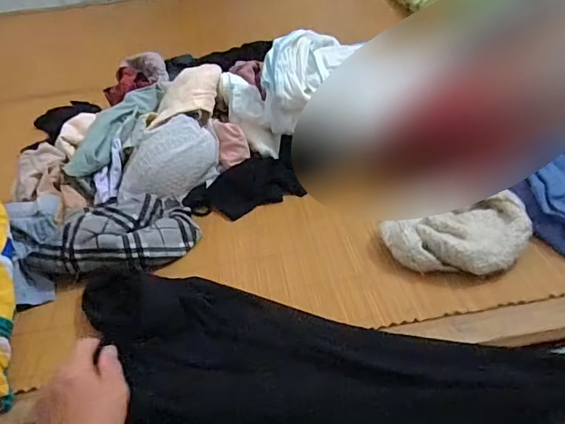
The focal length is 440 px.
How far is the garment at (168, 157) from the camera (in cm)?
69.0
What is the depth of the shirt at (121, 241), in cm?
62.2
